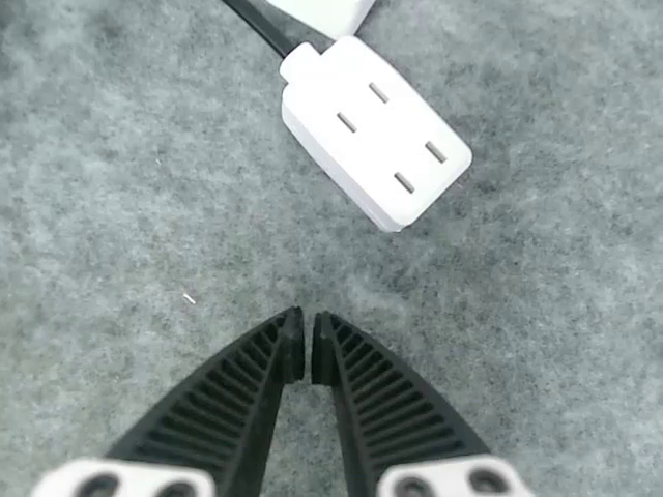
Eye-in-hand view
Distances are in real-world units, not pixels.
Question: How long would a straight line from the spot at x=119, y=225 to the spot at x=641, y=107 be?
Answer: 17.1 cm

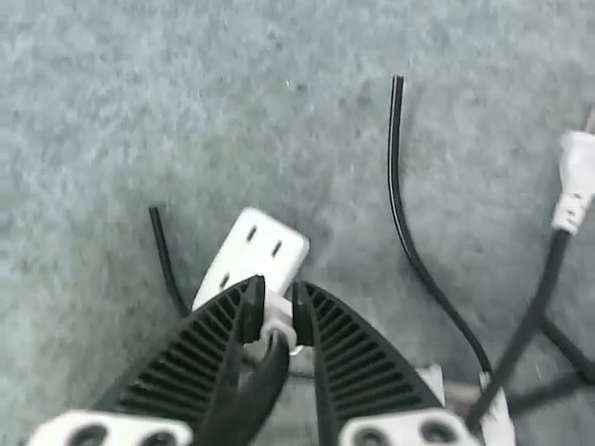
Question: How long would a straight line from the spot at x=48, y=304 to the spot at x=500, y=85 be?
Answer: 23.2 cm

